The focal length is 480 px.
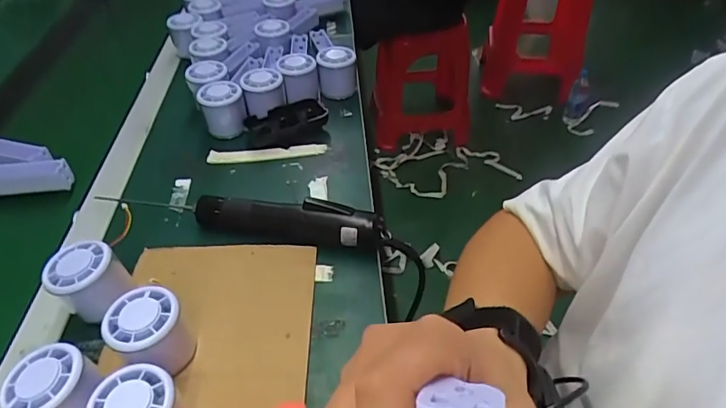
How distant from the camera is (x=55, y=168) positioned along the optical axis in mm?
532

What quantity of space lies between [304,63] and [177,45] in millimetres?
244

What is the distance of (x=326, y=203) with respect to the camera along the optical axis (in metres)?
0.480

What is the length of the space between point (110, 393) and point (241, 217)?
0.209 meters

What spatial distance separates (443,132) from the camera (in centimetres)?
173.6

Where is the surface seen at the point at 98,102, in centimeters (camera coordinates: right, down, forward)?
(-44.4, -17.0, 80.3)

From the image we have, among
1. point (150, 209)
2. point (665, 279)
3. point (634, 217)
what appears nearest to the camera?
point (665, 279)

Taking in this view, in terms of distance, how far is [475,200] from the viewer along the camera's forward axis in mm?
1618

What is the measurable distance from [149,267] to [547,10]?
2520 millimetres

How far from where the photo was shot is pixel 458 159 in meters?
1.698

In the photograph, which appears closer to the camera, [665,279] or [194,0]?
[665,279]

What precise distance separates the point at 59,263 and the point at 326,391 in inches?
9.97

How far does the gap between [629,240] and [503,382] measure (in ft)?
0.509

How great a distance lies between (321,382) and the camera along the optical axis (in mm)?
402

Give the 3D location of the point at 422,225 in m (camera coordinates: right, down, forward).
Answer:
(0.192, 0.068, 1.546)

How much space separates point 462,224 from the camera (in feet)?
5.185

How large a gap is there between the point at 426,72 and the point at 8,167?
1413mm

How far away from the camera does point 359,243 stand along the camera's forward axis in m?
0.477

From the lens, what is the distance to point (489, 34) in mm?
2547

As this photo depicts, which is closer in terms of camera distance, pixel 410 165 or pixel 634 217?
pixel 634 217

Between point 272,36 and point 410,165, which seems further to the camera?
point 410,165

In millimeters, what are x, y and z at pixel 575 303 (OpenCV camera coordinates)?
(152, 72, 344)

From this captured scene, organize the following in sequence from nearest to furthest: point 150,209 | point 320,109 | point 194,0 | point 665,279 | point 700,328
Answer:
point 700,328 < point 665,279 < point 150,209 < point 320,109 < point 194,0
